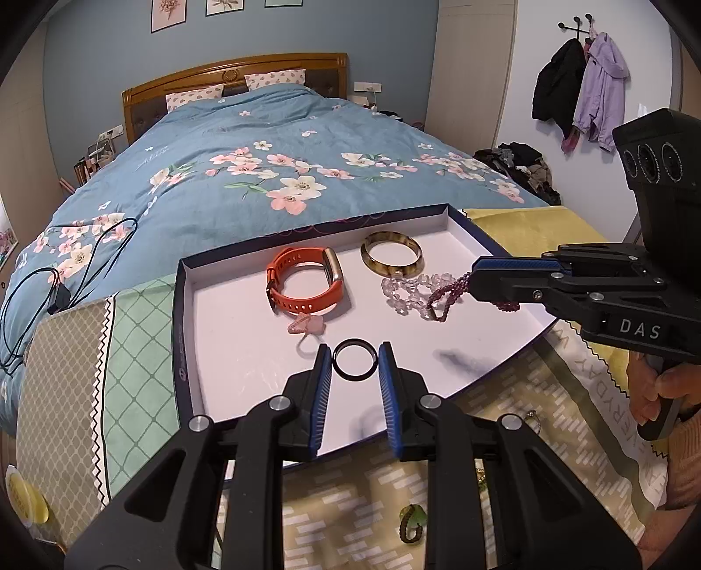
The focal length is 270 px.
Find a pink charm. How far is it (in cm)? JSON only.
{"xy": [305, 323], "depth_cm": 19.4}
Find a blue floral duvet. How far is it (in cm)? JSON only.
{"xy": [366, 155], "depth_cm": 80.0}
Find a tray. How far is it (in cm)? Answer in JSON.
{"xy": [235, 353], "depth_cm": 18.0}
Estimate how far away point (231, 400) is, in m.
0.154
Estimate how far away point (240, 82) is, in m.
1.427
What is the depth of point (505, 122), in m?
1.481
